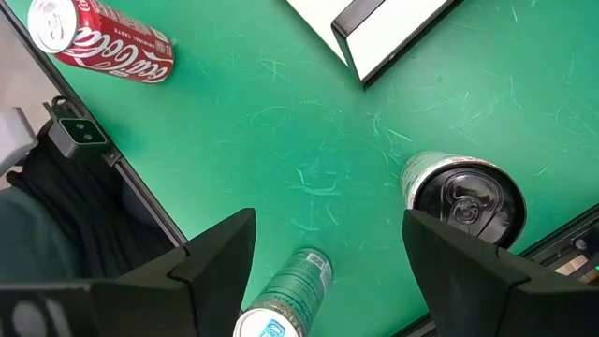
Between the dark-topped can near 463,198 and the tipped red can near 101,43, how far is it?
32.3 cm.

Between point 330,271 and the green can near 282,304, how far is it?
11.6 cm.

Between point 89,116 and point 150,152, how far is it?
10.6 cm.

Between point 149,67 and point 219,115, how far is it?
9.1 cm.

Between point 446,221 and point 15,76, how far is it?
203.2 cm.

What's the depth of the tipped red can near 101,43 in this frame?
27.6 cm.

